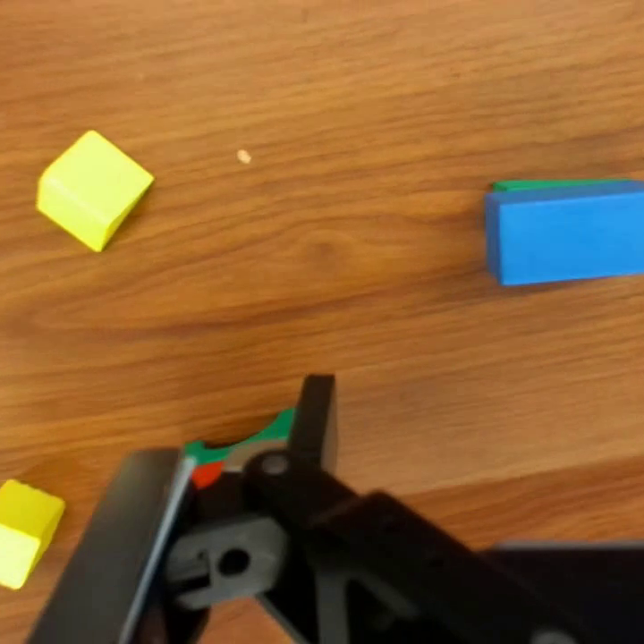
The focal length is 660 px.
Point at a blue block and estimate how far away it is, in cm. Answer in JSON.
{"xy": [580, 231], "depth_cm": 24.4}
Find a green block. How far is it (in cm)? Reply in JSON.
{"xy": [210, 454], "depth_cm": 29.9}
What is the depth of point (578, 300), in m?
0.305
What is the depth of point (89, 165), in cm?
26.4
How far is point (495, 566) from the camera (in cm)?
8.1
